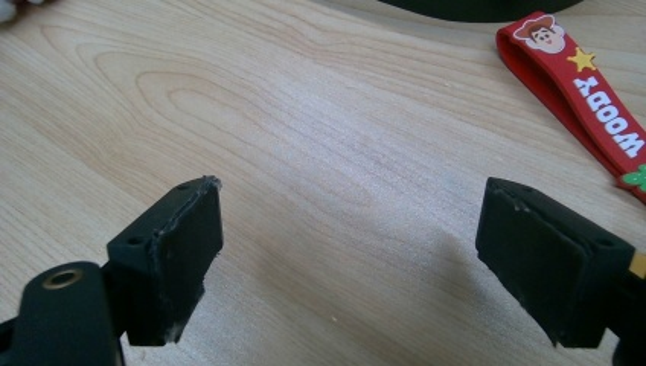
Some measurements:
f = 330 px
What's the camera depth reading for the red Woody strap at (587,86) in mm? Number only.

119

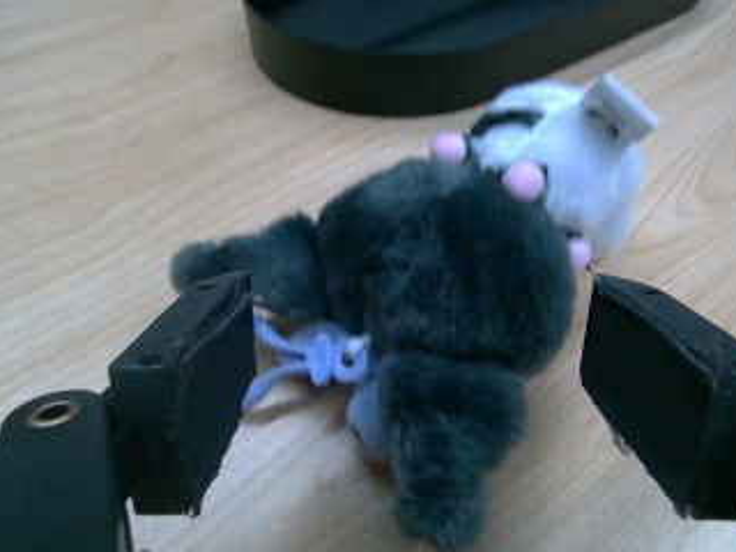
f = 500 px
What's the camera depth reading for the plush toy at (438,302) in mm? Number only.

110

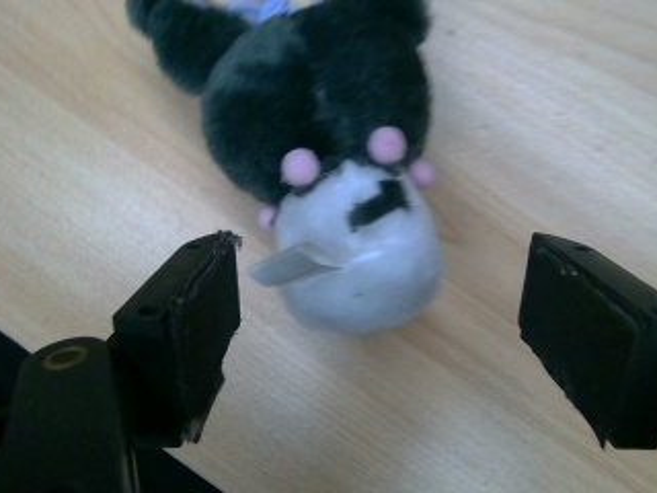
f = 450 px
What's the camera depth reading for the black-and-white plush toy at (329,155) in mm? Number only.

124

